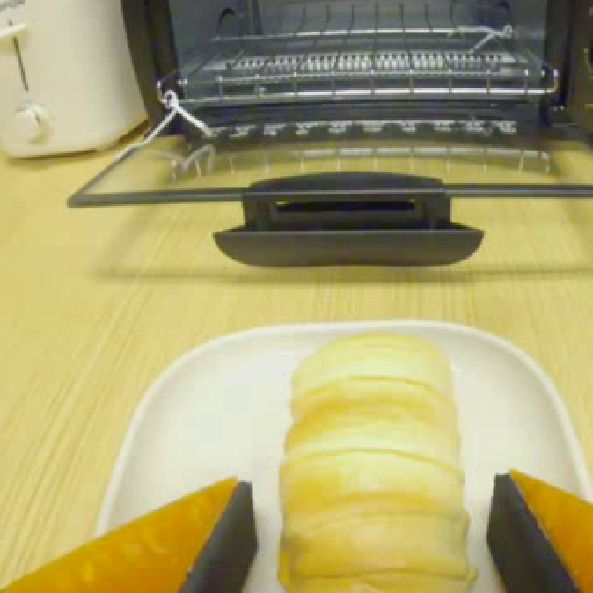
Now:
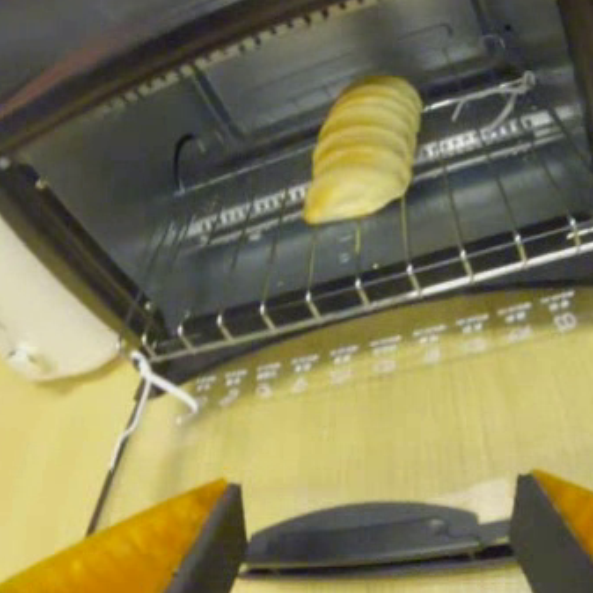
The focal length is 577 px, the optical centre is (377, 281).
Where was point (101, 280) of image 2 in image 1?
[160, 47]
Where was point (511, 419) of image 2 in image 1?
hidden
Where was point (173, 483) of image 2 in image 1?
[136, 219]
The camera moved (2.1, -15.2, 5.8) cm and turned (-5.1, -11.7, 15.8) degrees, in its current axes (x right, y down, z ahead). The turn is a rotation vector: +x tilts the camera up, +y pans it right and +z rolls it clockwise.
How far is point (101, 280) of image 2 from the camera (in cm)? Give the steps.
Match in image 1: (160, 47)
Lens distortion: too large to triangulate
Depth by eye: about 25.2 cm
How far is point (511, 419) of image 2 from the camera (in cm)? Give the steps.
Match in image 1: hidden, so can't triangulate
Depth by eye: about 22.5 cm
